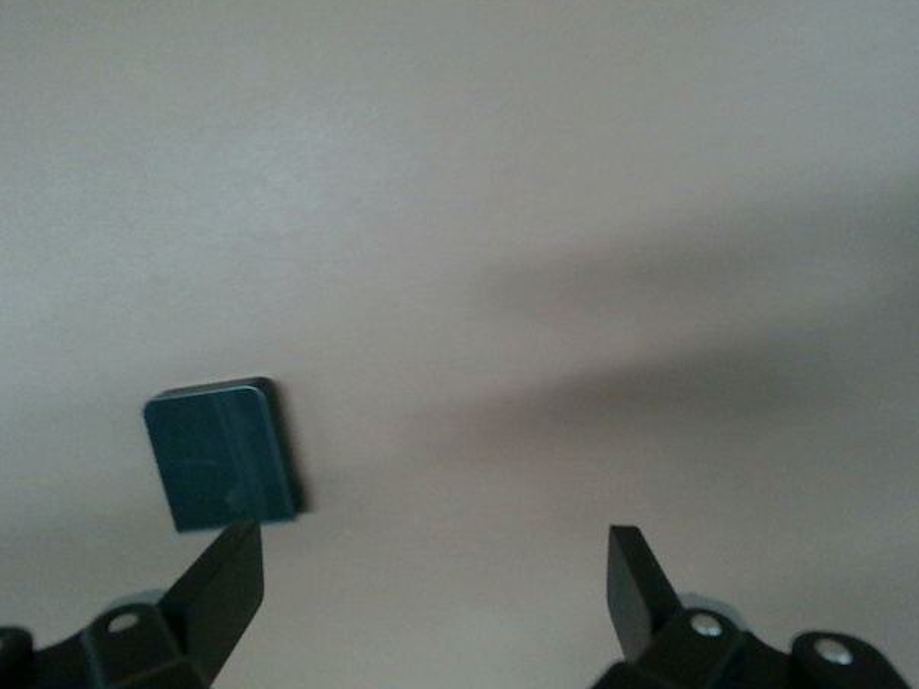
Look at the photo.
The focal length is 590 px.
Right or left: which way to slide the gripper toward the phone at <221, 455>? Left.
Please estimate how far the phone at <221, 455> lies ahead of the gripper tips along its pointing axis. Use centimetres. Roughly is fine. 17 cm.
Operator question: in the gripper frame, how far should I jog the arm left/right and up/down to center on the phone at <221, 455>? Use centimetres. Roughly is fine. 13 cm left, then 3 cm down.
